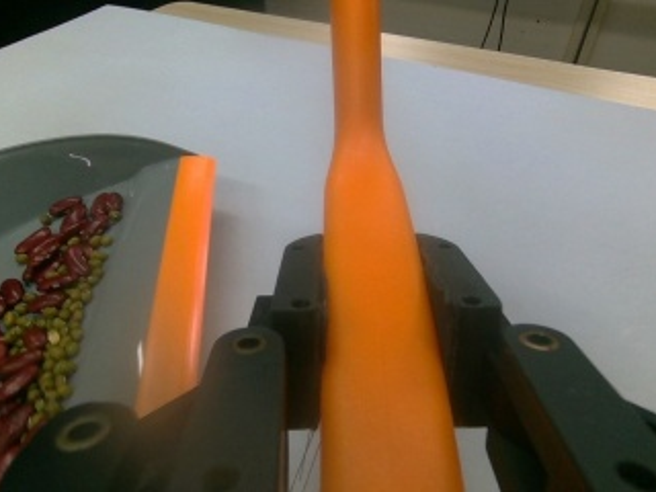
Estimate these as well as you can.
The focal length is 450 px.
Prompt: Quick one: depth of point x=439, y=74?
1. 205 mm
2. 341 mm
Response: 2.

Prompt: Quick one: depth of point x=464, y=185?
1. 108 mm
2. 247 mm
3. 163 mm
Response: 2.

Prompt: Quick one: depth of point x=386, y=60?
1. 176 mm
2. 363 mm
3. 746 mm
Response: 2.

